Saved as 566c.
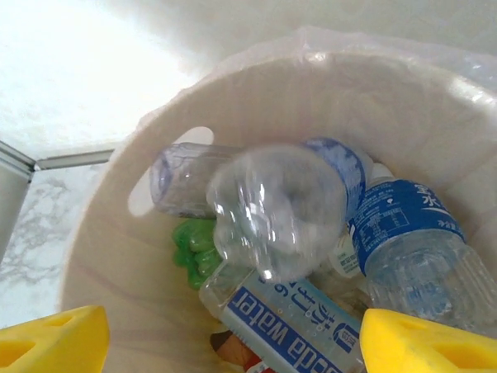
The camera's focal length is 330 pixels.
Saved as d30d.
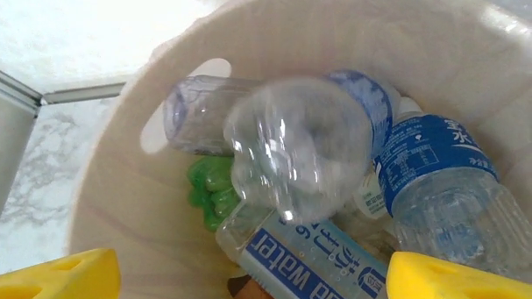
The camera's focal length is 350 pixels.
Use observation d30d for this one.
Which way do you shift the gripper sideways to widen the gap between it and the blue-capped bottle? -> left
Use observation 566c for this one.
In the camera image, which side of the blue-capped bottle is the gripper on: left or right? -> left
